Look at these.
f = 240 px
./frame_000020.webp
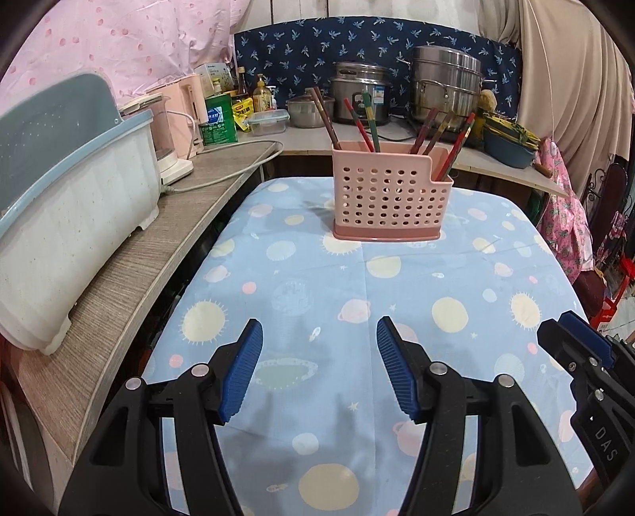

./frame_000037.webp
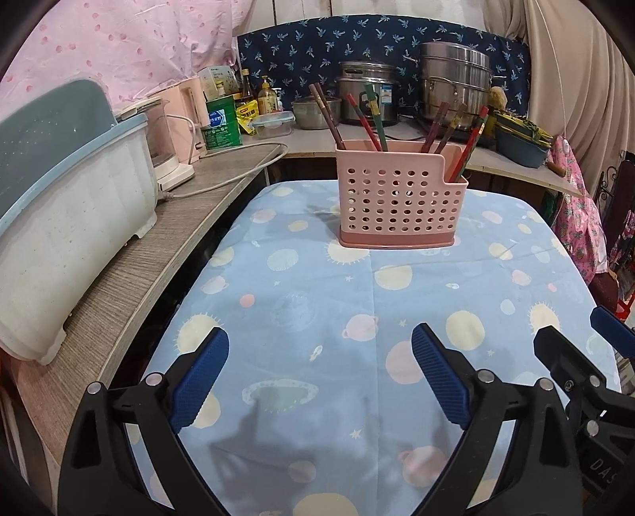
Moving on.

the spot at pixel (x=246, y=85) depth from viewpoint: 85.7 centimetres
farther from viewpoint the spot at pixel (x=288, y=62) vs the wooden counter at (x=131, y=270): the spot at pixel (x=288, y=62)
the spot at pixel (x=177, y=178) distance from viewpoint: 44.7 centimetres
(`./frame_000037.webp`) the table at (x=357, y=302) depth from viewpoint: 28.4 centimetres
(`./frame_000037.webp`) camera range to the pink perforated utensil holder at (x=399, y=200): 30.2 centimetres
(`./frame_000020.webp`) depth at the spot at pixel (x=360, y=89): 73.3 centimetres
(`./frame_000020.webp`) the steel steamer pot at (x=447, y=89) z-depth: 58.8 centimetres
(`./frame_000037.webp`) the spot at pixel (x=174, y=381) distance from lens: 6.8 centimetres
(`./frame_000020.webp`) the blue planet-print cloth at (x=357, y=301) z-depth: 29.8 centimetres
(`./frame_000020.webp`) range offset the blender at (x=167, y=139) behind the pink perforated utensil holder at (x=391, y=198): 14.7 centimetres
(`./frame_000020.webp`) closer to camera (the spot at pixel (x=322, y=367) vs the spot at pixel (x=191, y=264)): the spot at pixel (x=322, y=367)
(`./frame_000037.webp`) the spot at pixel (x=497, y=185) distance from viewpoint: 65.1 centimetres
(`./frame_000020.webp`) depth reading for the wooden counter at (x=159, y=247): 30.1 centimetres
